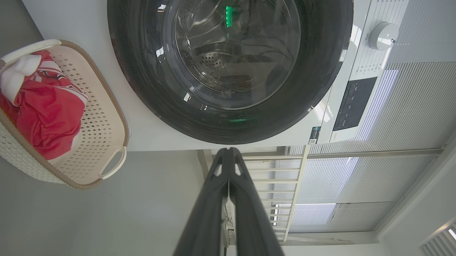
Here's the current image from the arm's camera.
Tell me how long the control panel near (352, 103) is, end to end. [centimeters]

It comes to about 15.2 centimeters.

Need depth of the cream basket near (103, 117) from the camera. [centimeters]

50.3 centimeters or so.

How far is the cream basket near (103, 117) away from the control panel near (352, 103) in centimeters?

approx 71.6 centimeters

